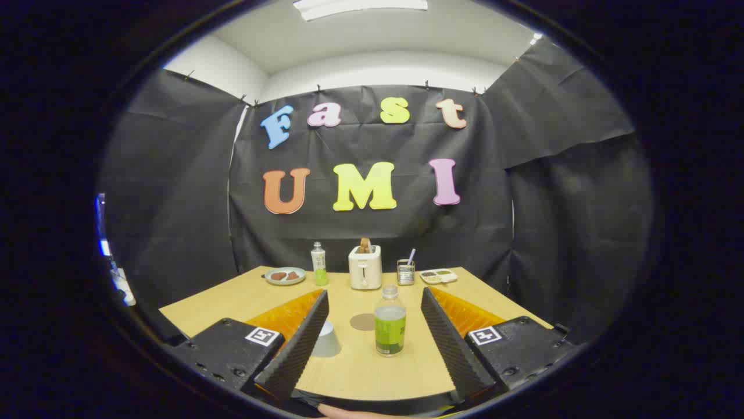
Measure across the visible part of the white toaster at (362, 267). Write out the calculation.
Physical size ≈ 12.3 cm
Edges: (349, 267), (381, 267)
Size in the image = 381 − 349 = 32 px
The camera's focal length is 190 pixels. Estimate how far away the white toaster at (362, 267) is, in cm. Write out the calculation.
Distance from the camera = focal length × physical size ÷ size in the image = 190 × 12.3 ÷ 32 = 73.0 cm
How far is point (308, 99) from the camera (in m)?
1.068
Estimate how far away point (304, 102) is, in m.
1.066
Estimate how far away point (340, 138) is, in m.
1.040
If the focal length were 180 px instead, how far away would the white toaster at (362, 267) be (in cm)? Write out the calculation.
Distance from the camera = focal length × physical size ÷ size in the image = 180 × 12.3 ÷ 32 = 69.2 cm
